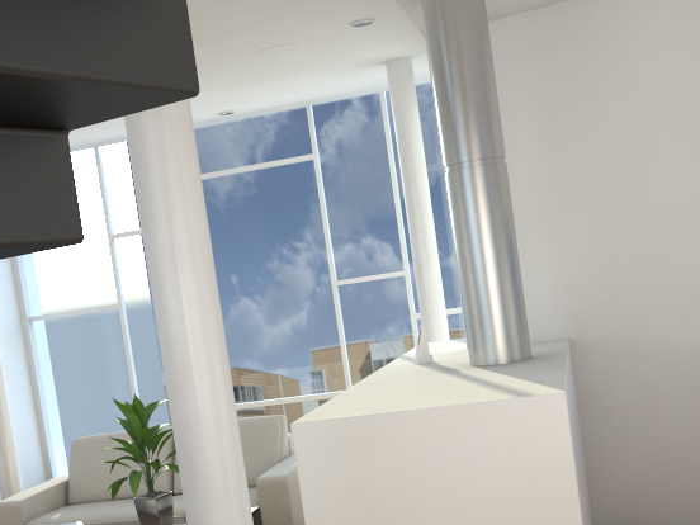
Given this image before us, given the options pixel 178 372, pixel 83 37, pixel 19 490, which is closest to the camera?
pixel 83 37

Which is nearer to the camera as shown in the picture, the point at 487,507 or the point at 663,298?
the point at 487,507

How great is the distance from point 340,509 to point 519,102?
7.62 ft

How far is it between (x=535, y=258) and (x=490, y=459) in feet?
6.40

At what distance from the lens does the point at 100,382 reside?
26.1ft

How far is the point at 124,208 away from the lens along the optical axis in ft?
26.0

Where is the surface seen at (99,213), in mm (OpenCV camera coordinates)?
(-1779, -349, 7952)

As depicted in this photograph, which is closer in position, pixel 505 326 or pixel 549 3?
pixel 505 326

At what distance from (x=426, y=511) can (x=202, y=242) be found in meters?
1.07

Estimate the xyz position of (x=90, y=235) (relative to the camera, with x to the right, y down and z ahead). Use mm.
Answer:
(-1850, -198, 7966)

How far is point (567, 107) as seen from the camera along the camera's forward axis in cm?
475

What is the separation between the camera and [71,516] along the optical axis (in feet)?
18.2

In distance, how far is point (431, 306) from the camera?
6.44 m

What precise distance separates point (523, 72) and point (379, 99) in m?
2.80

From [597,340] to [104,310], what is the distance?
4.23 metres

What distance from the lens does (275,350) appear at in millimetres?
7713

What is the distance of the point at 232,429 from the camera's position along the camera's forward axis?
8.05 ft

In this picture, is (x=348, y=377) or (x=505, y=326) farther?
(x=348, y=377)

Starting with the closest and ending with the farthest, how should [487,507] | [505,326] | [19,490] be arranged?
[487,507]
[505,326]
[19,490]

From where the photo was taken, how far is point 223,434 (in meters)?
2.43

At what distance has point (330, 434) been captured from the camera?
309 centimetres

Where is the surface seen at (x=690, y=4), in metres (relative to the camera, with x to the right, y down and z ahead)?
(1.29, -0.97, 4.51)

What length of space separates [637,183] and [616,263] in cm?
33
